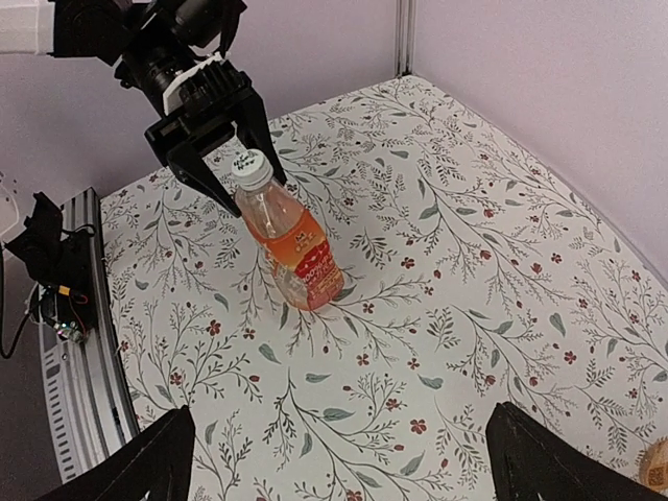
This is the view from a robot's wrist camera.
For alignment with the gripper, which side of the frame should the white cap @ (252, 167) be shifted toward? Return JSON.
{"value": "right"}
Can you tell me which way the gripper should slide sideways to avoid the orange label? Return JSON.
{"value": "right"}
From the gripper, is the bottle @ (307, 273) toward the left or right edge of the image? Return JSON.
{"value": "left"}
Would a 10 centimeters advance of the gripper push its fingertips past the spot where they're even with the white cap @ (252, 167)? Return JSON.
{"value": false}
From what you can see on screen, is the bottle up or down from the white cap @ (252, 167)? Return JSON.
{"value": "down"}
